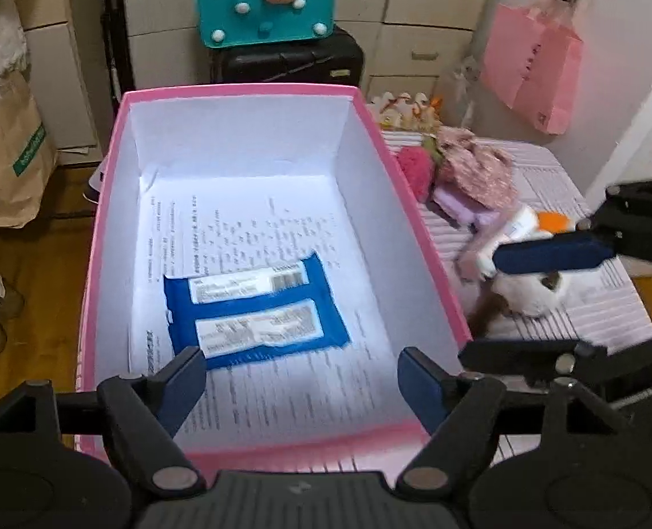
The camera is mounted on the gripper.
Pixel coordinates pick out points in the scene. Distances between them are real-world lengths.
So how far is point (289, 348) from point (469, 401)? Roughly 8.6 in.
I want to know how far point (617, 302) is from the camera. Roughly 16.1 in.
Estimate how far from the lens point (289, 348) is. Roughly 11.9 in.
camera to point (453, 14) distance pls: Roughly 43.5 in.
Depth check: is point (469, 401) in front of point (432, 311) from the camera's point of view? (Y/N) Y.
